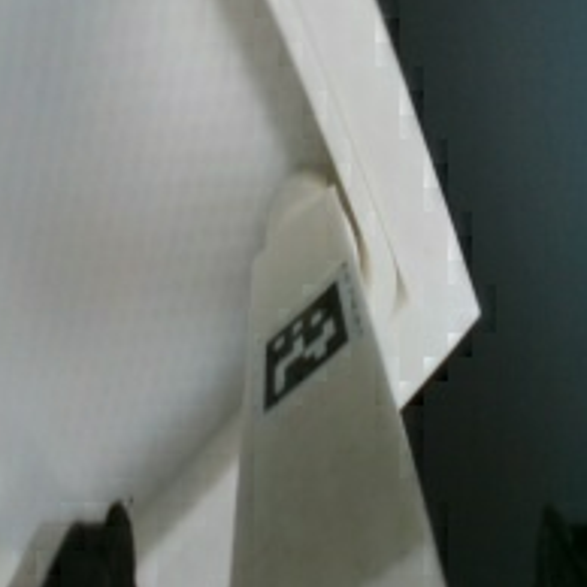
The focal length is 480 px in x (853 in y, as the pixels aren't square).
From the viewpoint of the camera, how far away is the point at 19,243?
18.5 cm

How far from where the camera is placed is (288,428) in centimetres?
9.4

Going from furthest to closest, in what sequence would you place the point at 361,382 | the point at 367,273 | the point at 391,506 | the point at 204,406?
the point at 204,406
the point at 367,273
the point at 361,382
the point at 391,506

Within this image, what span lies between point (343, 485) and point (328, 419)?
0.013 metres

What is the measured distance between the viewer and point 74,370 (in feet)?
0.645

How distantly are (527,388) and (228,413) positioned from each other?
0.453 ft

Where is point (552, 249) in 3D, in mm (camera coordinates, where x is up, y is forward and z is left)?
(11, 208, -114)

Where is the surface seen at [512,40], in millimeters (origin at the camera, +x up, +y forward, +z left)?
(57, 189, -87)

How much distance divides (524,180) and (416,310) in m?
0.066

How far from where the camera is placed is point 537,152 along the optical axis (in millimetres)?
199

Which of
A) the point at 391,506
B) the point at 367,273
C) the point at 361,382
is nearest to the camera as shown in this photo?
the point at 391,506

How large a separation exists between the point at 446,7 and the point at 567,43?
0.052 meters

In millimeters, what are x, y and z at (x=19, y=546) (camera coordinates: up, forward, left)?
(-61, 210, 118)

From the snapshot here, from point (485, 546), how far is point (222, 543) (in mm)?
133

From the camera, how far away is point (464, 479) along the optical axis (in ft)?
0.744

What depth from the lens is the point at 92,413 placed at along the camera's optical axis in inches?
7.90

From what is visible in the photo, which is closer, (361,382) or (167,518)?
(361,382)

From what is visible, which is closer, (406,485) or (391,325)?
(406,485)

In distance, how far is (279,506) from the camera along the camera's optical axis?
82mm

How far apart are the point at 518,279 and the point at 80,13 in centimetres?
18.6

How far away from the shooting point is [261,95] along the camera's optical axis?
0.182 m

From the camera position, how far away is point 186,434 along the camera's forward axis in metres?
0.206
